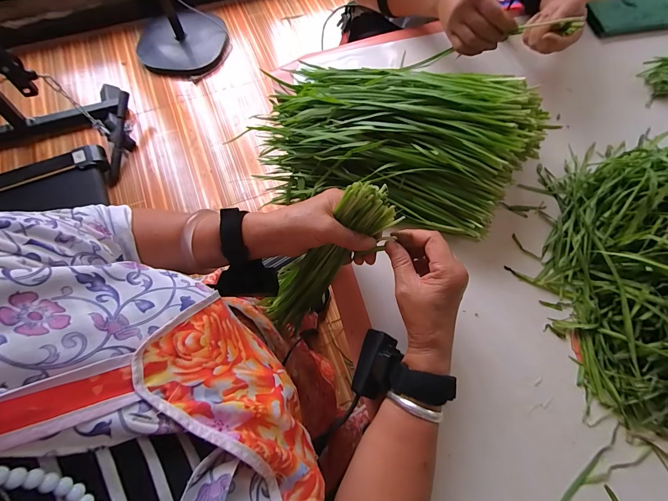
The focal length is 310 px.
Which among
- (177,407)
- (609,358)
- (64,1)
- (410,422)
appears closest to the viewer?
(177,407)

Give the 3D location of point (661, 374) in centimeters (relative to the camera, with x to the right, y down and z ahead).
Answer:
(36.7, 14.0, 34.8)

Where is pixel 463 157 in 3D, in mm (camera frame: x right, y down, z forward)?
(156, -112, 373)

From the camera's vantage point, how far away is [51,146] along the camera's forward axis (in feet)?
4.561

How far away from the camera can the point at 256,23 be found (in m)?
1.646

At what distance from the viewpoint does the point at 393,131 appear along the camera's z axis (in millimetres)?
392

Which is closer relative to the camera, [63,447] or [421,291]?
[63,447]

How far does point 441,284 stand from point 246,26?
191.7 cm

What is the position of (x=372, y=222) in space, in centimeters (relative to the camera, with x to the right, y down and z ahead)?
(4.2, -3.1, 33.8)

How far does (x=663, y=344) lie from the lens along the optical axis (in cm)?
34.2

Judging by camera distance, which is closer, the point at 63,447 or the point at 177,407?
the point at 63,447

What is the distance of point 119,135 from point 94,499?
153.7 centimetres

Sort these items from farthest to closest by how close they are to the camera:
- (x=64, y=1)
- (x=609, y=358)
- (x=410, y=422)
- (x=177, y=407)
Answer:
(x=64, y=1), (x=609, y=358), (x=410, y=422), (x=177, y=407)

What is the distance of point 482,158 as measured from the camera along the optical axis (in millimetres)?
367

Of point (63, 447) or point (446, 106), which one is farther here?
point (446, 106)

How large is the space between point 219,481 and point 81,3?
220.5 centimetres

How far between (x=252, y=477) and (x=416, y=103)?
417 mm

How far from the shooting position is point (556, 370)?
1.204 feet

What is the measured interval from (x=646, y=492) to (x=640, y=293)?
0.208 meters

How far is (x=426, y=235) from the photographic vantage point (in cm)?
31.0

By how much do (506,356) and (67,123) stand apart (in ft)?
6.090

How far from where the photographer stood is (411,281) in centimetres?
30.9

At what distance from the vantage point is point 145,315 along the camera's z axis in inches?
9.14
